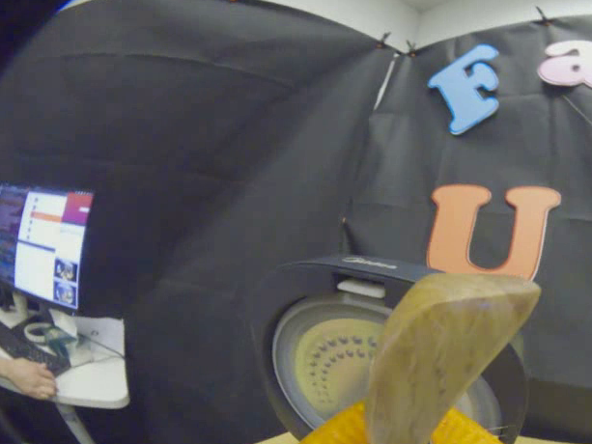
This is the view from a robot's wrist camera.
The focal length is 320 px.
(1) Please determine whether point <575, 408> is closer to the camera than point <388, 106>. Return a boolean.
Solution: True
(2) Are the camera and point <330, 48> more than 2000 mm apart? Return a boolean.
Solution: False
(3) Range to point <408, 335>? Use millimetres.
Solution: 69
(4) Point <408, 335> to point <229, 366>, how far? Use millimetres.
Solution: 988
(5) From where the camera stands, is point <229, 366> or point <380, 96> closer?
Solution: point <229, 366>
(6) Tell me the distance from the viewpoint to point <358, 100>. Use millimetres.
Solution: 1070
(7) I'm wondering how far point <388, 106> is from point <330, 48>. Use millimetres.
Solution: 356
